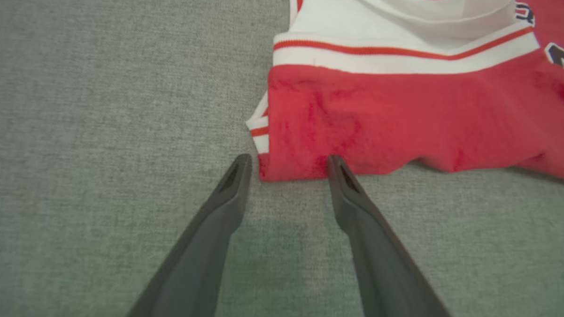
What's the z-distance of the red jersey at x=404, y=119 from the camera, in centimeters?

Looks like 10.8 cm.

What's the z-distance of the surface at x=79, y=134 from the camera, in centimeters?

Looks like 9.6 cm.

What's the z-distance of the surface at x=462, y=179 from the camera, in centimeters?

Looks like 11.8 cm.

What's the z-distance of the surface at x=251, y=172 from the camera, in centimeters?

Looks like 10.3 cm.

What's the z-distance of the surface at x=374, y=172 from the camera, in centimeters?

Looks like 10.8 cm.

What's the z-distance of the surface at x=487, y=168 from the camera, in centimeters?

Looks like 11.8 cm.

